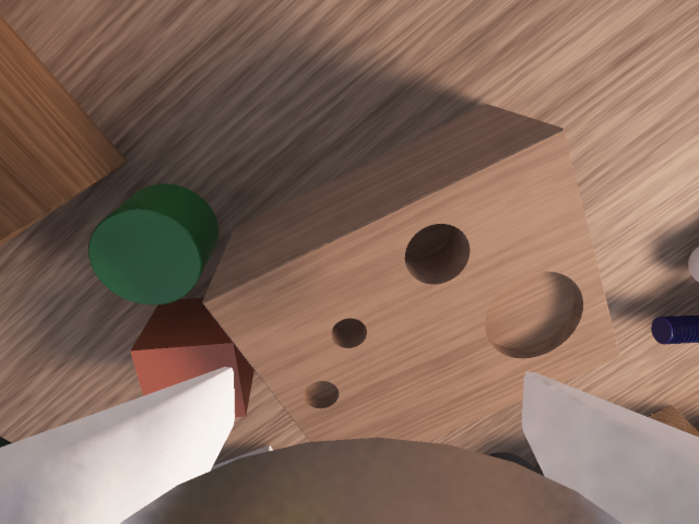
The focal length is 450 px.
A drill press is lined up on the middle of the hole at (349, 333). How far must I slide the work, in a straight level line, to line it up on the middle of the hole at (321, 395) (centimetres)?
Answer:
3.0
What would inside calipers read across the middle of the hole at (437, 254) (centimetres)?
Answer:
2.3
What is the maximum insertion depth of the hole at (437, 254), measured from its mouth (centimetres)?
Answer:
2.3
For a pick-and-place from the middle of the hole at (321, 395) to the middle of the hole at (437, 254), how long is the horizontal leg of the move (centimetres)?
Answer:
7.2
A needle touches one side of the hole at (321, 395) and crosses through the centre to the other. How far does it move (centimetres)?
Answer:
1.4
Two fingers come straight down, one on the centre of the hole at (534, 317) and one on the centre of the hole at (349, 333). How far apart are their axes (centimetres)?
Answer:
7.1
